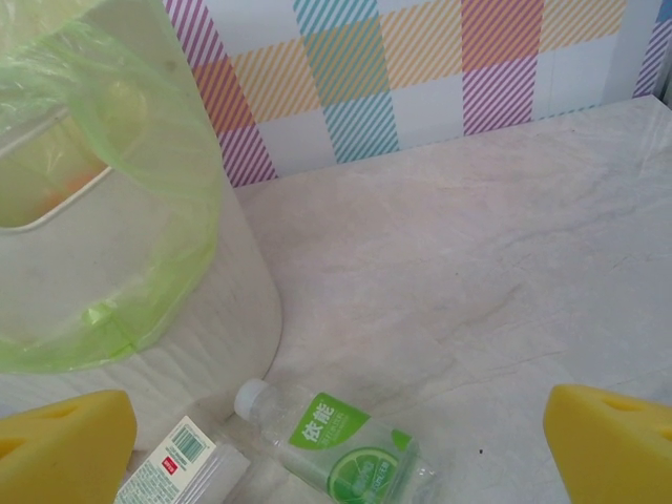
Prompt: At which pixel can you see a green-labelled bottle, and how far away, in cm? Format: JSON
Response: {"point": [336, 447], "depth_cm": 27}

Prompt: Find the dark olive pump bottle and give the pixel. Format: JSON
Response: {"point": null}

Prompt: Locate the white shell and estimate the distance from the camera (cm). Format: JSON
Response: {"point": null, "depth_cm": null}

Prompt: If you stretched a string from the spot at <164, 420> straight to the spot at <607, 217>, how long would it be? (in cm) Format: JSON
Response: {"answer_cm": 44}

